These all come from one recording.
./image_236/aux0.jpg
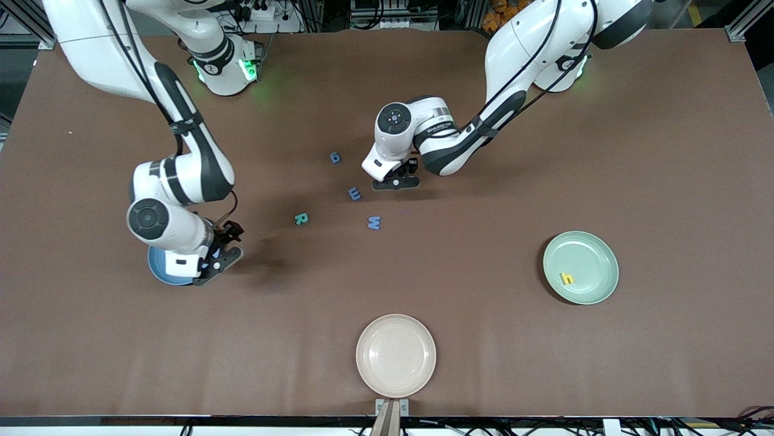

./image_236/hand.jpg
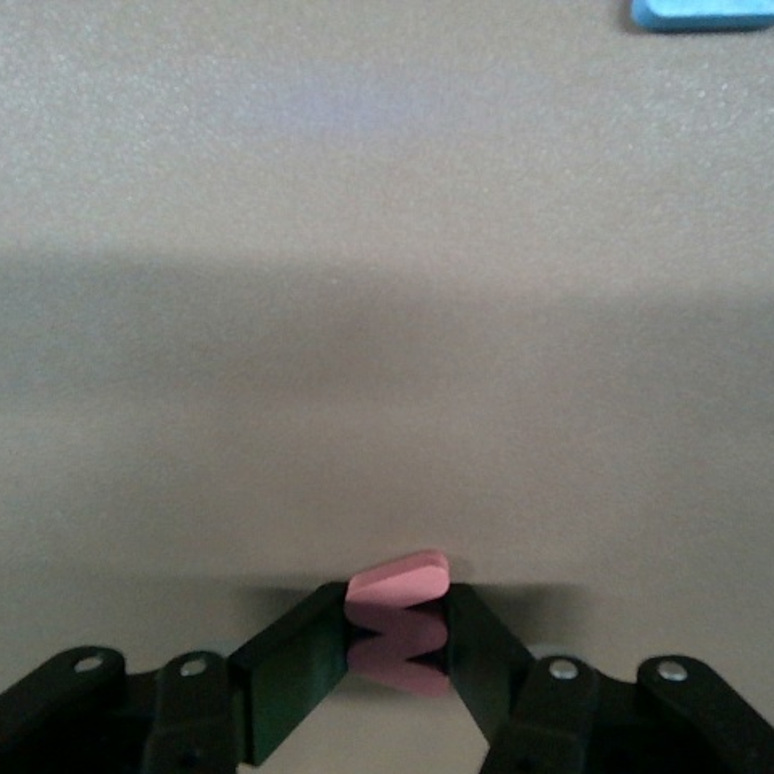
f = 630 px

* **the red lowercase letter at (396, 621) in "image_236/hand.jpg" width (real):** 2.2 centimetres.
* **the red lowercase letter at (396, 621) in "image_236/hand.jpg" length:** 3.1 centimetres.
